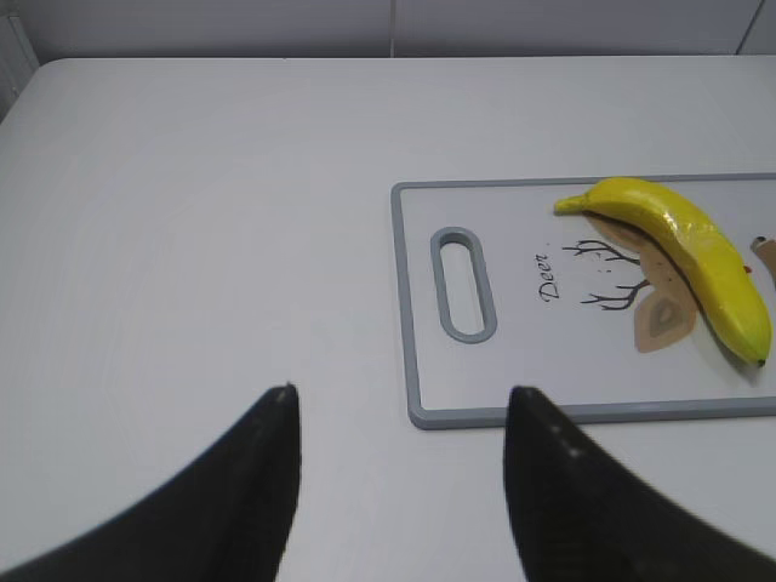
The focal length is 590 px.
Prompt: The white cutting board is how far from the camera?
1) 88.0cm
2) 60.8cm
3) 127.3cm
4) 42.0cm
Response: 4

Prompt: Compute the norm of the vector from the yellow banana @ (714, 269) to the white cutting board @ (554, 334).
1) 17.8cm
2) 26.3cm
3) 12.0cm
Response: 3

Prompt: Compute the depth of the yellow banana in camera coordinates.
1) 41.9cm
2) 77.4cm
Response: 1

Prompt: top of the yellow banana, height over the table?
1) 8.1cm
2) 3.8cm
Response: 2

